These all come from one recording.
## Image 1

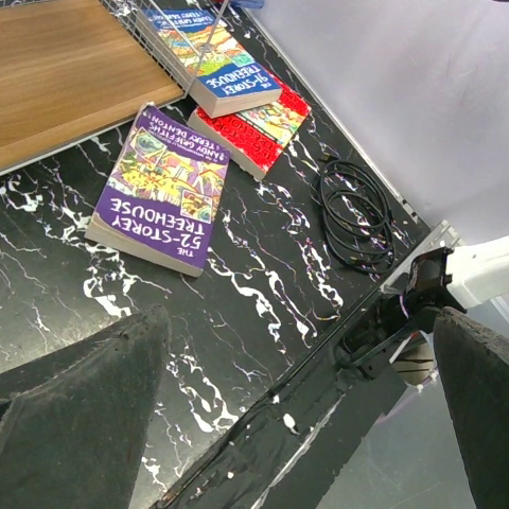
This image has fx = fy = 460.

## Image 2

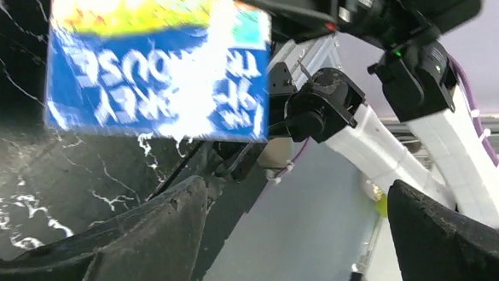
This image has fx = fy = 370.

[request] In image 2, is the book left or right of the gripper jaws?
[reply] left
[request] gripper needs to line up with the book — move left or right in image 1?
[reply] left
